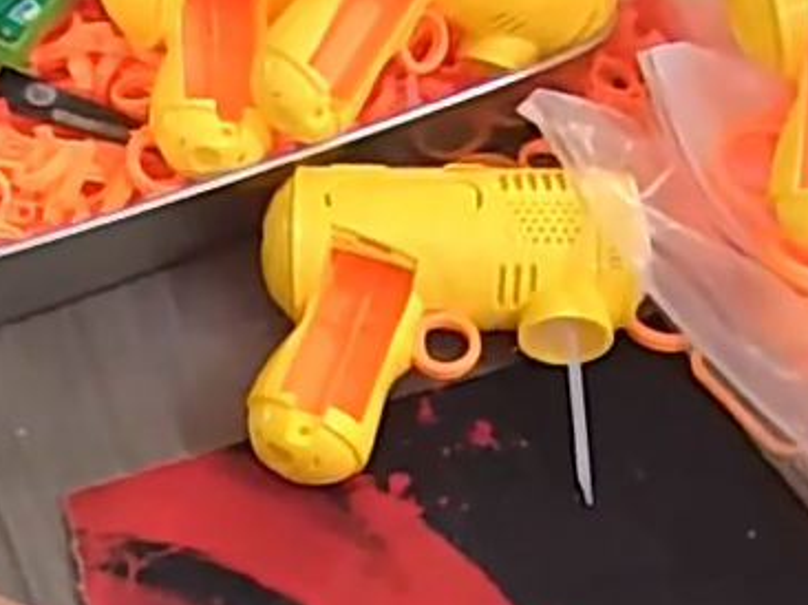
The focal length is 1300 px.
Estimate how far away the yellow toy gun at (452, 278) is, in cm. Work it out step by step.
Edge pixels: (267, 293), (642, 293)
Physical size ≈ 12.9 cm
Size in pixels = 642 - 267 = 375 px
Distance = focal length * physical size / size in pixels = 1300 * 12.9 / 375 = 44.7 cm
